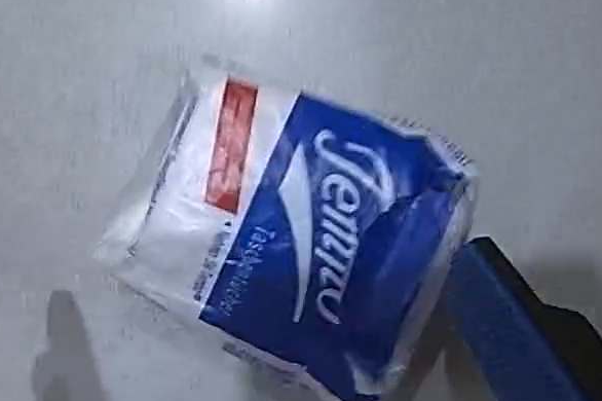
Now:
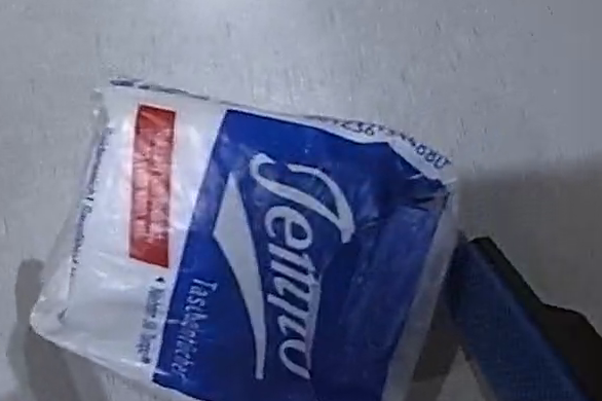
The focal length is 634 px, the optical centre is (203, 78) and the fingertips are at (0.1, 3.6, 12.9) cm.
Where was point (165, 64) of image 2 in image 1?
[231, 50]
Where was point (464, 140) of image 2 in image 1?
[474, 154]
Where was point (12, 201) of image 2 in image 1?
[80, 151]
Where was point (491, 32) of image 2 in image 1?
[510, 64]
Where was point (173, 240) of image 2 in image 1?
[244, 192]
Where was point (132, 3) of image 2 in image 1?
out of view
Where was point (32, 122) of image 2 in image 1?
[104, 85]
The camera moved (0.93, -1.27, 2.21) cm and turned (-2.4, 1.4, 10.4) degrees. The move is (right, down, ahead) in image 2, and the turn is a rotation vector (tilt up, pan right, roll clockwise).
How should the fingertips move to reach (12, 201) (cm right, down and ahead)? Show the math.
In image 1: (80, 151)
Lens distortion: small
Corrected for the turn = (80, 151) rotated by (2.4, -1.4, -10.4) degrees = (77, 147)
Disparity in x = 77 - 12 = 65 px
Pixels from centre = 77 - 203 = -126 px
Depth = (focal length * move right - pixels from centre * move ahead) / disparity = (634 * 0.93 - (-126) * 2.21) / 65 = (589.62 - (-278.46)) / 65 = 868.08 / 65 = 13.4 cm
Right of the camera: about -4.2 cm
Down from the camera: about 2.7 cm
From the fingertips = (right, down, depth) - fingertips = (-4.2, 2.7, 13.4) - (0.1, 3.6, 12.9) = (-4.3, -0.9, 0.5) cm
Between the fingers? maybe
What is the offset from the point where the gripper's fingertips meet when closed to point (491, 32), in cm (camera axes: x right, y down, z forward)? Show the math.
In image 1: (510, 64)
Lens distortion: large, but it has little effect on this depth
Corrected for the turn = (510, 64) rotated by (2.4, -1.4, -10.4) degrees = (482, -16)
Disparity in y = -16 - 32 = -48 px
Pixels from centre = -16 - 78 = -94 px
Depth = (focal length * move down - pixels from centre * move ahead) / disparity = (634 * (-1.27) - (-94) * 2.21) / (-48) = (-805.18 - (-207.74)) / (-48) = -597.44 / (-48) = 12.4 cm
Right of the camera: about 6.1 cm
Down from the camera: about -1.0 cm
From the fingertips = (right, down, depth) - fingertips = (6.1, -1.0, 12.4) - (0.1, 3.6, 12.9) = (6.0, -4.6, -0.5) cm
Between the fingers? no
